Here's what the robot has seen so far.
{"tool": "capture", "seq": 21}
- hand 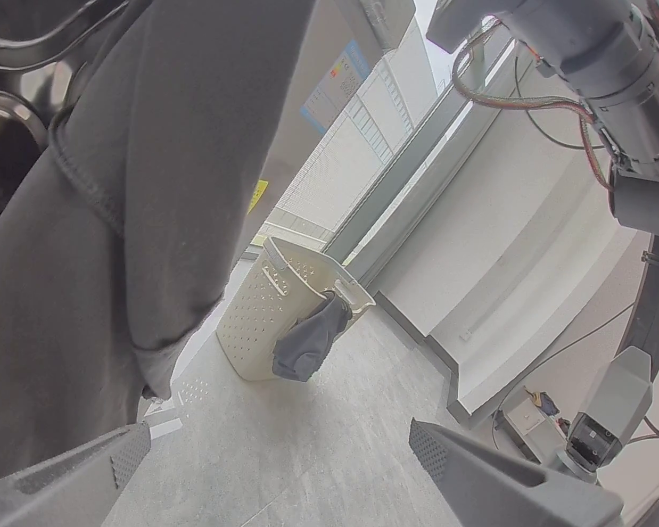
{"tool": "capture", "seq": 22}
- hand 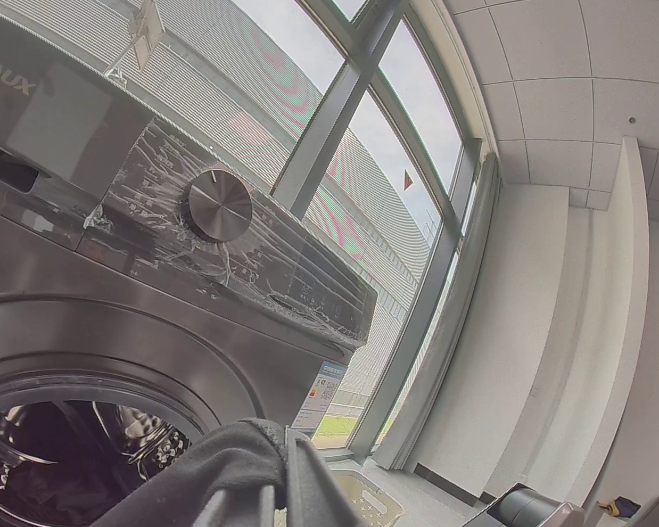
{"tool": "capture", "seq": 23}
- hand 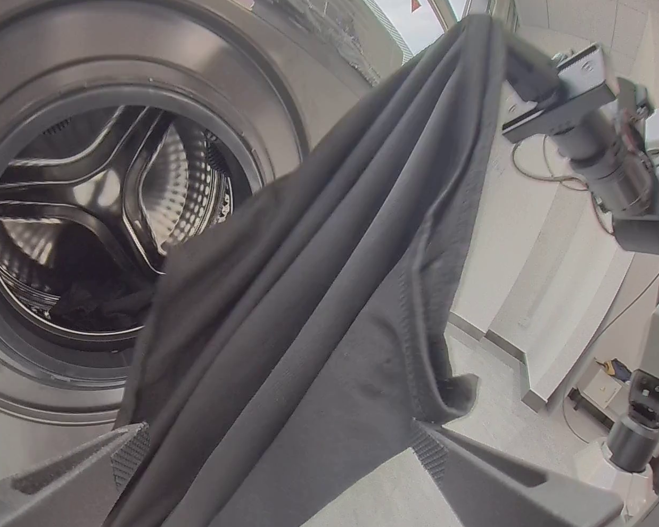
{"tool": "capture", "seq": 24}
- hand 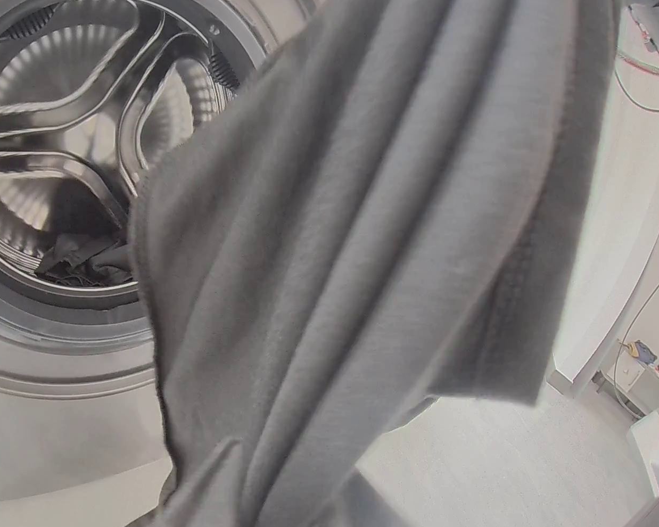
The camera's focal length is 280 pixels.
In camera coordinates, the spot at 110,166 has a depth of three hundred forty-four millimetres.
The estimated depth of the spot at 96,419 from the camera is two hundred seventeen millimetres.
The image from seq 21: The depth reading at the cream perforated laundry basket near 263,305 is six hundred seventy-three millimetres.
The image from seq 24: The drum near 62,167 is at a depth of two hundred eighty-eight millimetres.
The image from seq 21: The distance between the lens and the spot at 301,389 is eight hundred forty-five millimetres.
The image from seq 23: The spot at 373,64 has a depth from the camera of three hundred twenty millimetres.
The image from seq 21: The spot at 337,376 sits one thousand seventy millimetres from the camera.
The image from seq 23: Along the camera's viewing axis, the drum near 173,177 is four hundred ninety-three millimetres out.
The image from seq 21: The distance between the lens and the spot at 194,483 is three hundred eighty-two millimetres.
